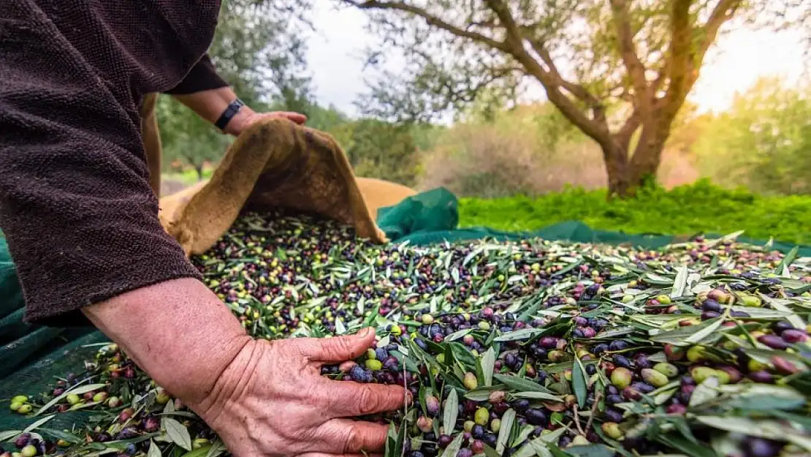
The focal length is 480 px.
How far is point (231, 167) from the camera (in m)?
1.036
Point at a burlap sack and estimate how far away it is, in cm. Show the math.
Pixel: (269, 185)
Edge pixels: (161, 206), (351, 169)
Size in the image = √((351 − 161)² + (206 − 169)²) = 194 px
Physical size ≈ 45.0 cm
Distance from the camera = focal length × physical size ÷ size in the image = 480 × 45.0 ÷ 194 = 111.3 cm
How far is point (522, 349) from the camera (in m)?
0.637
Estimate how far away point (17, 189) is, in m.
0.534
